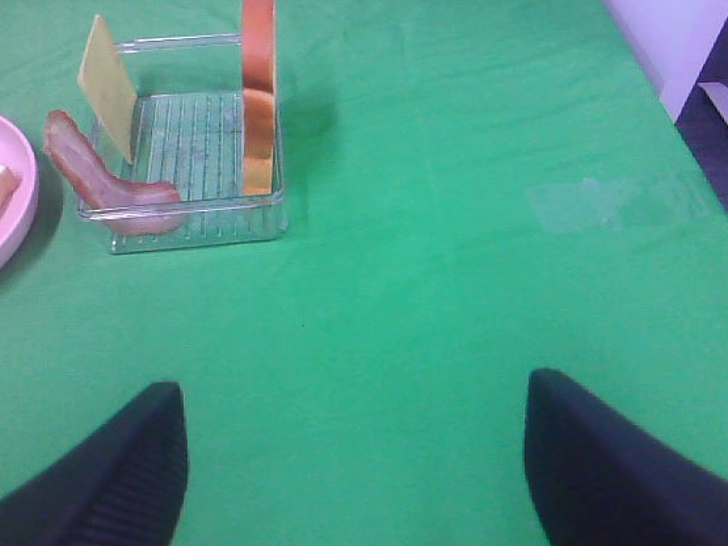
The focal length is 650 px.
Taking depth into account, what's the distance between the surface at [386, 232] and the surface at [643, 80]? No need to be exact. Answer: Approximately 28 centimeters
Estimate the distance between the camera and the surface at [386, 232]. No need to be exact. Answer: Approximately 46 centimeters
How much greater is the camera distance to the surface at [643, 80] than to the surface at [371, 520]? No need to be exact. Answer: Approximately 22 centimeters
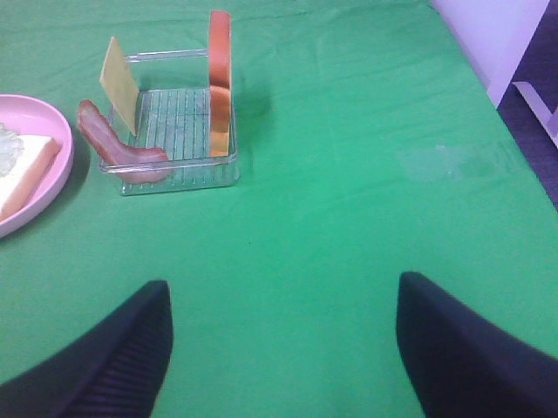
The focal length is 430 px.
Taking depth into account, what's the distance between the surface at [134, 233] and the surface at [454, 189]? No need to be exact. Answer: Approximately 32 centimeters
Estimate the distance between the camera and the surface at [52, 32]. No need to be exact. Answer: Approximately 64 centimeters
